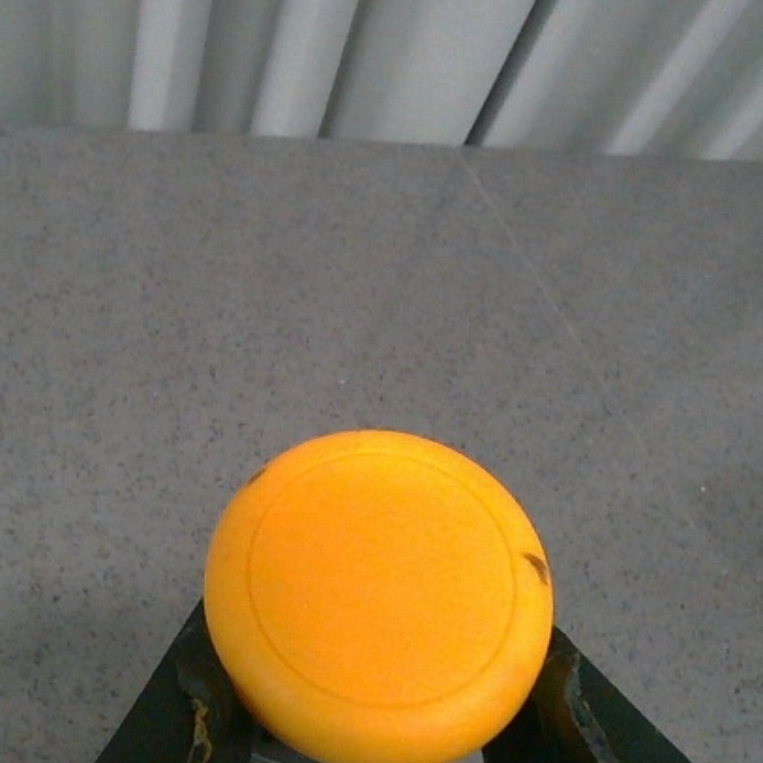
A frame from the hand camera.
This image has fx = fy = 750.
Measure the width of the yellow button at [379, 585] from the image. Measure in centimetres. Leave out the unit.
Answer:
3.5
